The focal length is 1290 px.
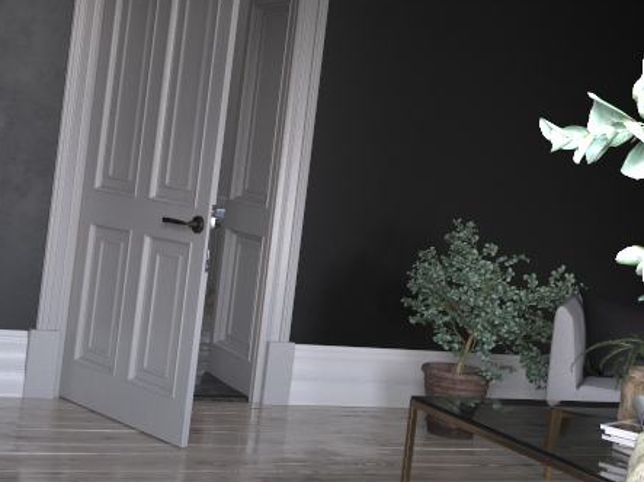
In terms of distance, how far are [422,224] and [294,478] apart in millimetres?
2288

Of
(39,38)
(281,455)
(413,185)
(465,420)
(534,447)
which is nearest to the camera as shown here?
(534,447)

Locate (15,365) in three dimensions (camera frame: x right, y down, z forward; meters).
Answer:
(-1.51, 0.61, 6.38)

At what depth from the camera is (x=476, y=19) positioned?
7377 millimetres

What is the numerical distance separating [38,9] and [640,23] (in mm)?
3739

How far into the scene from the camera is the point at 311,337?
23.4ft

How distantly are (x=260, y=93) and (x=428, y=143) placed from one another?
995 mm

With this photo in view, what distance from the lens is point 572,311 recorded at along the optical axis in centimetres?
608

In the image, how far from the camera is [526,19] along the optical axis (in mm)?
7532

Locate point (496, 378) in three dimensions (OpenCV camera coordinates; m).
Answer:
(0.87, 0.68, 6.52)

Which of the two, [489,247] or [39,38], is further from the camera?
[489,247]

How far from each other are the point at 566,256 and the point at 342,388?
1.67 m

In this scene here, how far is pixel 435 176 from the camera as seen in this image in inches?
290

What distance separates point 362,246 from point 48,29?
6.93 feet

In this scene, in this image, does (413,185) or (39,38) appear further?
(413,185)

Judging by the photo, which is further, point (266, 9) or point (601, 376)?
point (266, 9)

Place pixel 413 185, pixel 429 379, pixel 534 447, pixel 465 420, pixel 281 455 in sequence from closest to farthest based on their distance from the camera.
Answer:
pixel 534 447 → pixel 465 420 → pixel 281 455 → pixel 429 379 → pixel 413 185

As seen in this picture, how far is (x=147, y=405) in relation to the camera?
5.93 meters

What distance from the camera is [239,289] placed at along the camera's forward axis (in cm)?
739

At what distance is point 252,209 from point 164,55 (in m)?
1.46

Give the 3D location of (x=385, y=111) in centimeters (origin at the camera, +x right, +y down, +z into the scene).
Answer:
(36, -73, 718)

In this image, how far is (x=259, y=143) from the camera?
7.30m

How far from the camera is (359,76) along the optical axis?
7.08 metres
